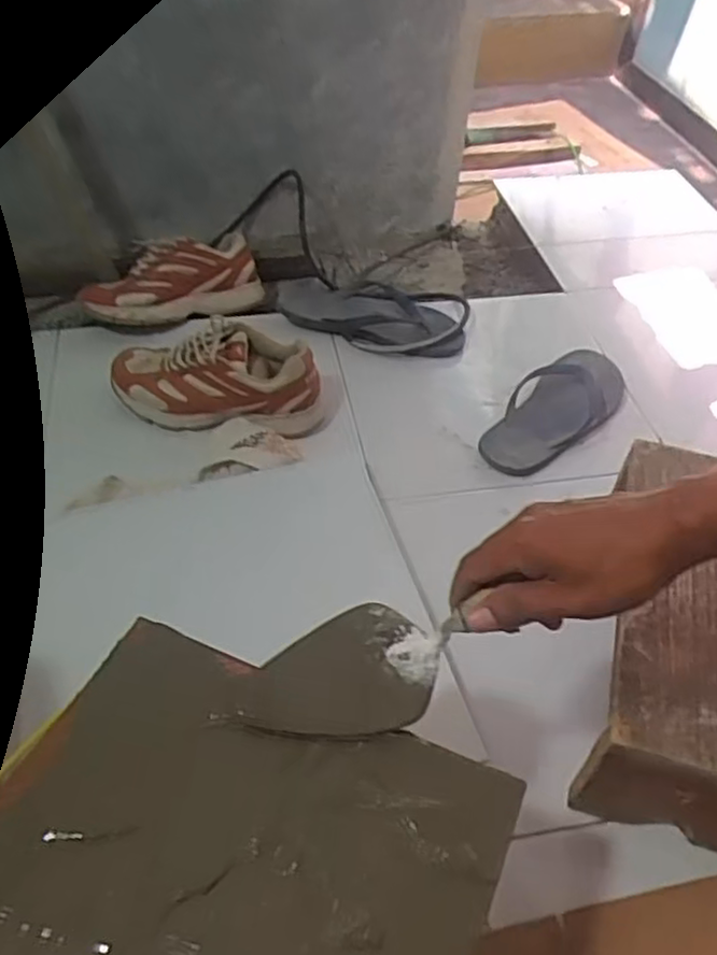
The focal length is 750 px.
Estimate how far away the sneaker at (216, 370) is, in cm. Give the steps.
Edges: (109, 369), (321, 381)
Physical span across the line of sight ≈ 27.4 cm
Span in pixels = √((321 - 109)² + (381 - 369)²) = 212 px
Depth = focal length × physical span / span in pixels = 750 × 27.4 / 212 = 96.9 cm
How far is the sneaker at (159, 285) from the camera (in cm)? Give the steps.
Edges: (77, 297), (257, 270)
Physical span across the line of sight ≈ 27.5 cm
Span in pixels = √((257 - 77)² + (297 - 270)²) = 182 px
Depth = focal length × physical span / span in pixels = 750 × 27.5 / 182 = 113.3 cm
